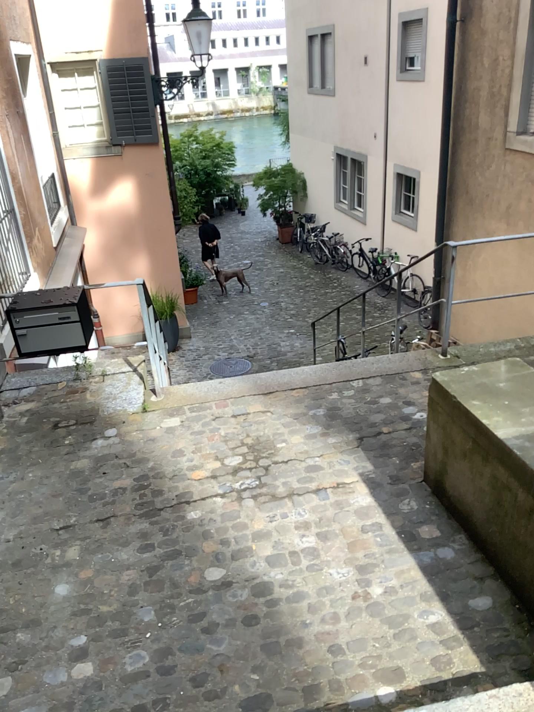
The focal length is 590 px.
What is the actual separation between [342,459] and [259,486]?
1.76ft

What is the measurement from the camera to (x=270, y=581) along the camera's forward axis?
2.66m

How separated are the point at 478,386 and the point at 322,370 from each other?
177 centimetres

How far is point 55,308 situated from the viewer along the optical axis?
3.55 m

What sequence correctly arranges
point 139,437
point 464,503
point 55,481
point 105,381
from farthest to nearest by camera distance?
point 105,381 > point 139,437 > point 55,481 > point 464,503

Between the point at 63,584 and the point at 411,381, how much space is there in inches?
105

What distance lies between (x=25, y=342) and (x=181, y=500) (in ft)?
4.55

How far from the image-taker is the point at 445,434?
114 inches

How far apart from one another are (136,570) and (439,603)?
1374mm

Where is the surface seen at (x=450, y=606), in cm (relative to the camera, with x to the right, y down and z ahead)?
(78, 109, 247)

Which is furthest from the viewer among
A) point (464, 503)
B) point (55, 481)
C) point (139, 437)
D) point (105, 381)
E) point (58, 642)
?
point (105, 381)

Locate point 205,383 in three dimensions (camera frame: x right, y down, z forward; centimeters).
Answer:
(-45, 26, 437)

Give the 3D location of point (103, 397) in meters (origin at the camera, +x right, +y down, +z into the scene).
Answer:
(-1.18, 0.36, 4.25)

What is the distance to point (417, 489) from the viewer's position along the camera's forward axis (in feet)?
10.4

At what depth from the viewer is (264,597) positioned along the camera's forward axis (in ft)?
8.45

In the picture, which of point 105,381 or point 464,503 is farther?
point 105,381

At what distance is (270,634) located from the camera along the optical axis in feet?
7.89

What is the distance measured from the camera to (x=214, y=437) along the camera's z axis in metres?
3.74

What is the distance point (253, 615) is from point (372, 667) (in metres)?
0.54

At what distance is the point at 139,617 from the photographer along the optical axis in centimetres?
252

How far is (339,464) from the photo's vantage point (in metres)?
3.40

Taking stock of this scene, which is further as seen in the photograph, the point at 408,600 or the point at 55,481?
the point at 55,481
